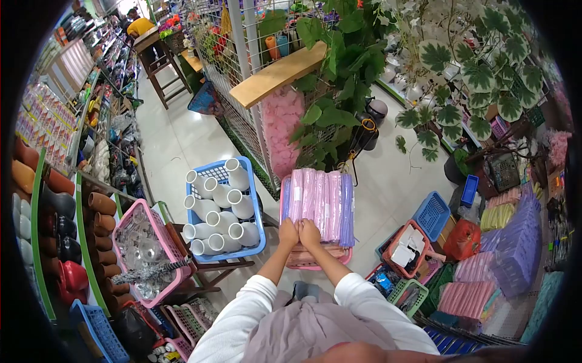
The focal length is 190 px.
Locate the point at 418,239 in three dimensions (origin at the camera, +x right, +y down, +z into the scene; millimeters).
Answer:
(981, 478, 1179)

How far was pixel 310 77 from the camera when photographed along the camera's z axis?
50.2 cm

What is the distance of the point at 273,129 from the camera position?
0.650 meters

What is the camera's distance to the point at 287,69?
45.0 centimetres

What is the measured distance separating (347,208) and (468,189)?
160.5 centimetres

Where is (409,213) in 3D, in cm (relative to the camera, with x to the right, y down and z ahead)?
(110.5, 32.1, 152.5)

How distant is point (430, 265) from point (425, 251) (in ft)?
0.998

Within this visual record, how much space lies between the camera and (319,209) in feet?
2.436

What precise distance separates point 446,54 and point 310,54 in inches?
15.35

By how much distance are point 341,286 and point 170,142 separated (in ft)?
7.116

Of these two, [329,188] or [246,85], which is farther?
[329,188]

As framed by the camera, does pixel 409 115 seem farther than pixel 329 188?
No

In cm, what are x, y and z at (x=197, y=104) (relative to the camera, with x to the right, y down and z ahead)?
(-70.7, -54.4, 113.3)

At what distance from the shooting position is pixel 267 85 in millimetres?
436

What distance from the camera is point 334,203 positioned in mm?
763

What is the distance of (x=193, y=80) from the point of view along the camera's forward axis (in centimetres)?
156.4

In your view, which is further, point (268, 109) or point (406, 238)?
point (406, 238)

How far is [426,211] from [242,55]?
1.752 metres

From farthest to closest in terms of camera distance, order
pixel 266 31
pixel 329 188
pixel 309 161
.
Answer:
pixel 309 161
pixel 329 188
pixel 266 31

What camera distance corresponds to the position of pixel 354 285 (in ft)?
1.241

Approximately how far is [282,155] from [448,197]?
193.1cm

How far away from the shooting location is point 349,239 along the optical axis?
0.716 metres

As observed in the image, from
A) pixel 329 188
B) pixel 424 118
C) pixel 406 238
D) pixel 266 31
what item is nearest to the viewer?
pixel 266 31
